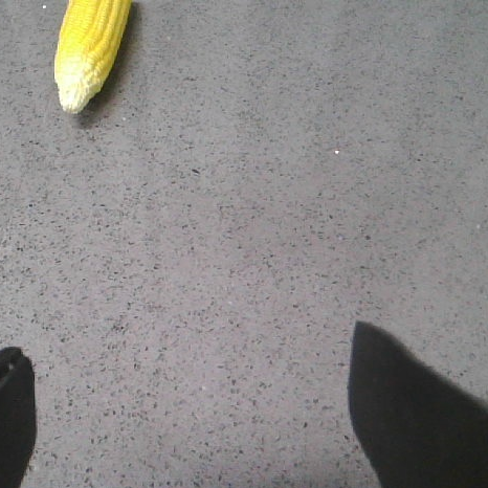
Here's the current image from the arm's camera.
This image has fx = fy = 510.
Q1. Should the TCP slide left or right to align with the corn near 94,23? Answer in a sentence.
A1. Relative to the gripper, the corn near 94,23 is on the left.

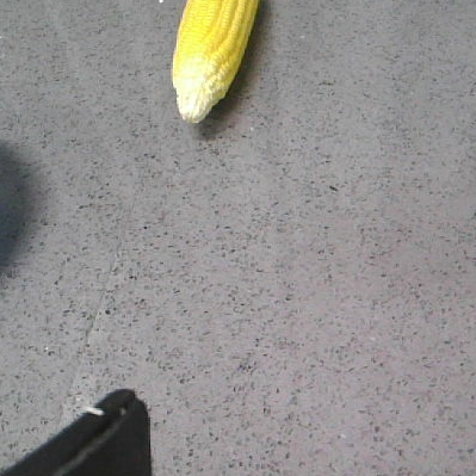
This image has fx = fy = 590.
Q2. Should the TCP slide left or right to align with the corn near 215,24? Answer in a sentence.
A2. Relative to the gripper, the corn near 215,24 is on the left.

